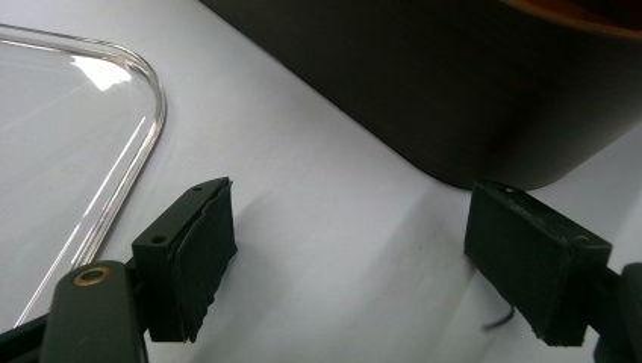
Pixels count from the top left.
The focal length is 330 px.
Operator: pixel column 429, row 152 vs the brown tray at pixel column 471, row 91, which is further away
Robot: pixel column 429, row 152
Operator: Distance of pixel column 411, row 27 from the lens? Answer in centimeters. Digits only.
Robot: 8.2
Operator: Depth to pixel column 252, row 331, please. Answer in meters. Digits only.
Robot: 0.092
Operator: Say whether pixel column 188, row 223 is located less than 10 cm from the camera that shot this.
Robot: Yes.
